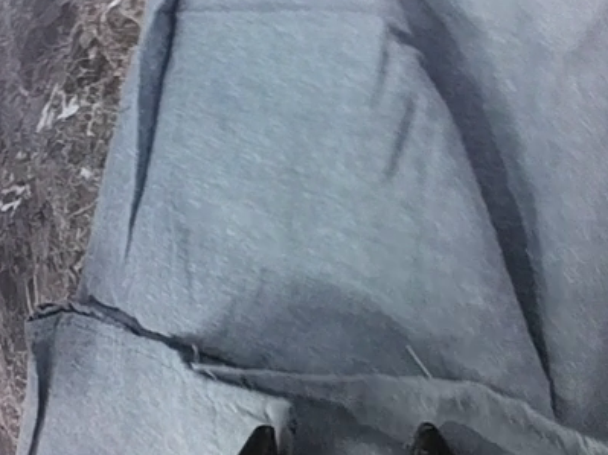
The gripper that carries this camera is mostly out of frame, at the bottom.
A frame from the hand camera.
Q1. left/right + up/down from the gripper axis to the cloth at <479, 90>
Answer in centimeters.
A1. 3.1 centimeters right, 5.5 centimeters up

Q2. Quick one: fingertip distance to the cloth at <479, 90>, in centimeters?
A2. 8.4 centimeters

